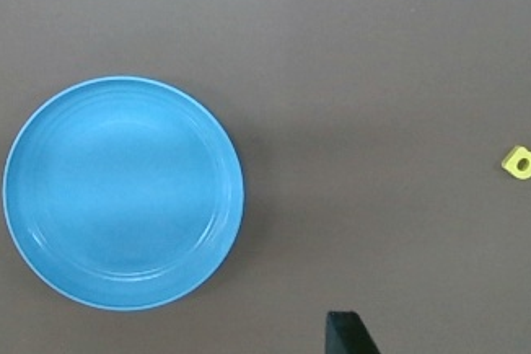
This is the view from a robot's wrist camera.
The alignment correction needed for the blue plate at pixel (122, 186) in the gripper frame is 0.040 metres to the left and 0.055 metres down.
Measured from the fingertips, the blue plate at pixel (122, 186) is 0.377 metres away.
